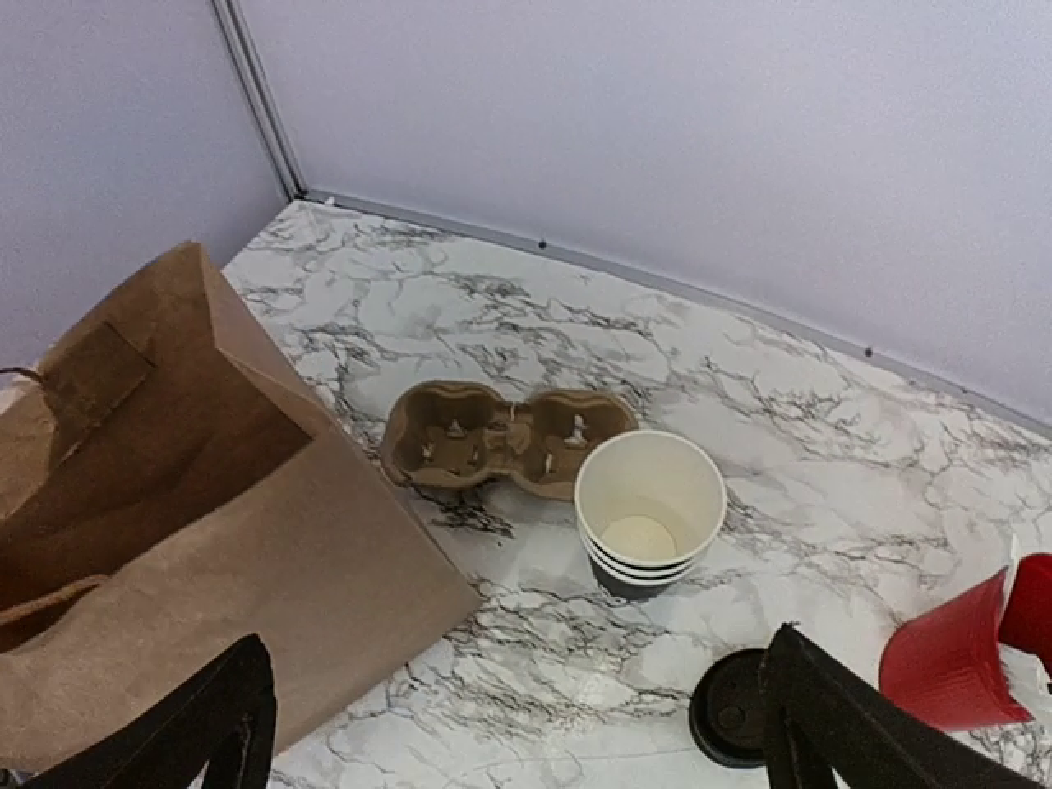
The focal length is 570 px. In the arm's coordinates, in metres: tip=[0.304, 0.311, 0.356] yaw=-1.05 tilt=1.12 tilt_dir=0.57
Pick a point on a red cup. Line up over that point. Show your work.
Red cup: pixel (941, 664)
Where the gripper would land: (563, 742)
Error right in the picture ~ 0.260 m
Error up in the picture ~ 0.004 m
Picture right, in the arm's axes = (cos(yaw), sin(yaw)) = (cos(-1.05), sin(-1.05)) = (0.498, -0.867)
Picture up, in the arm's axes = (-sin(yaw), cos(yaw)) = (0.867, 0.498)
Move = error right * picture right + error up * picture up = 0.260 * (0.498, -0.867) + 0.004 * (0.867, 0.498) = (0.133, -0.223) m
Goal = tip + move = (0.304, 0.311) + (0.133, -0.223) = (0.437, 0.088) m
Distance to move = sqrt(0.133**2 + (-0.223)**2) = 0.260 m
Already lined up (within 0.02 m)? 0.260 >= 0.02, so no
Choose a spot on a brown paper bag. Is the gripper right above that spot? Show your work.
Brown paper bag: pixel (176, 559)
Where the gripper would land: (563, 742)
Error right in the picture ~ -0.110 m
Error up in the picture ~ 0.035 m
Picture right, in the arm's axes = (cos(yaw), sin(yaw)) = (cos(-1.05), sin(-1.05)) = (0.498, -0.867)
Picture up, in the arm's axes = (-sin(yaw), cos(yaw)) = (0.867, 0.498)
Move = error right * picture right + error up * picture up = -0.110 * (0.498, -0.867) + 0.035 * (0.867, 0.498) = (-0.024, 0.113) m
Goal = tip + move = (0.304, 0.311) + (-0.024, 0.113) = (0.280, 0.424) m
Distance to move = sqrt((-0.024)**2 + 0.113**2) = 0.116 m
Lined up (within 0.02 m)? 0.116 >= 0.02, so no
